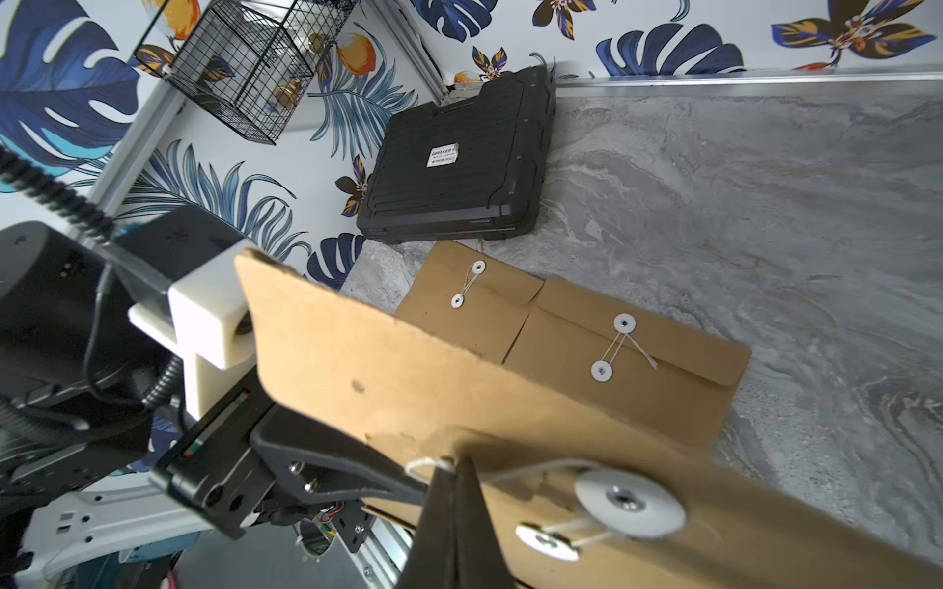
1. Distance and direction, both horizontal and vertical, from the gripper's aim to the white disc at 555,547, in centimeters? No need to be exact.
4 cm right, 5 cm down
2. Please report the distance between the lens and the white disc at 555,547. Answer in centimeters. No need to be exact.
13 cm
